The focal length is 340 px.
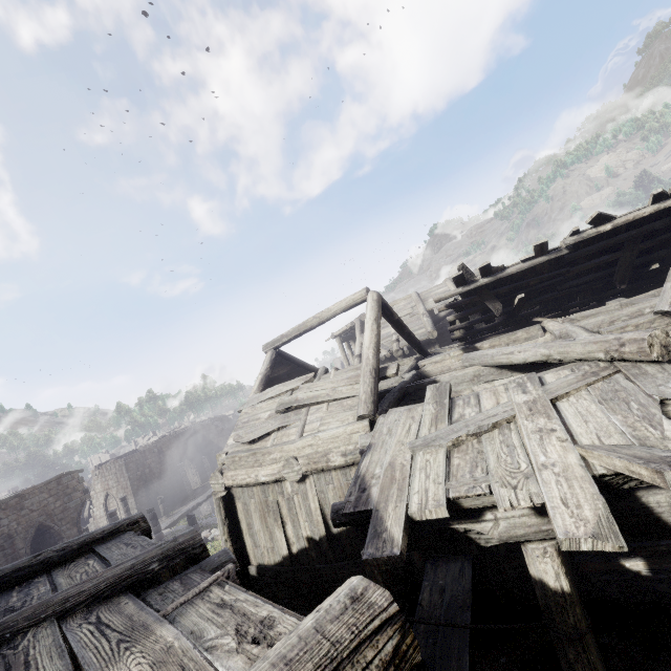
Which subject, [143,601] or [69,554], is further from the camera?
[69,554]

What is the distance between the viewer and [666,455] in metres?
3.00

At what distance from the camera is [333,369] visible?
9.76 metres

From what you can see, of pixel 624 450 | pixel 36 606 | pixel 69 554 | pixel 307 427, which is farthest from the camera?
pixel 307 427

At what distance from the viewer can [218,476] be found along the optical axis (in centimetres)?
892

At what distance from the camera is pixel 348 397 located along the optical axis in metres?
8.31

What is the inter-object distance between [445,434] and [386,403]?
285 centimetres

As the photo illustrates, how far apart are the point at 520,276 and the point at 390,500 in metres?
9.26

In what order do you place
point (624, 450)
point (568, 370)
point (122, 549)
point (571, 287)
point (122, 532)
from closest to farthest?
1. point (624, 450)
2. point (122, 549)
3. point (122, 532)
4. point (568, 370)
5. point (571, 287)

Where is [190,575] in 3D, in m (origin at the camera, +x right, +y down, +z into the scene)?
(-1.15, 1.90, 2.66)

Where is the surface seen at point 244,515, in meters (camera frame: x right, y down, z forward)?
(-2.37, 4.69, 8.76)

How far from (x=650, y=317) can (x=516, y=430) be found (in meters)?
5.10

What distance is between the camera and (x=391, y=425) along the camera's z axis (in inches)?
254

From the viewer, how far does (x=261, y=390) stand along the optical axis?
11.5 m

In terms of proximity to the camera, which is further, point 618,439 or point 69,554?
point 69,554

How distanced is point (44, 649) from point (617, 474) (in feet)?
15.8

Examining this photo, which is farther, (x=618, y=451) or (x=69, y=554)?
(x=69, y=554)

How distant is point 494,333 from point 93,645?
558 inches

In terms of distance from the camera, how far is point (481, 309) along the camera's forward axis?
470 inches

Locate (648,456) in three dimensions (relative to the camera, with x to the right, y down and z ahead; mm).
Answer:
(2849, 1103, 3055)

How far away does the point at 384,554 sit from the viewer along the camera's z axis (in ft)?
12.2

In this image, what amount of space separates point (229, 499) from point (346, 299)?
22.8ft

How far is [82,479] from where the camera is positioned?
23797 mm
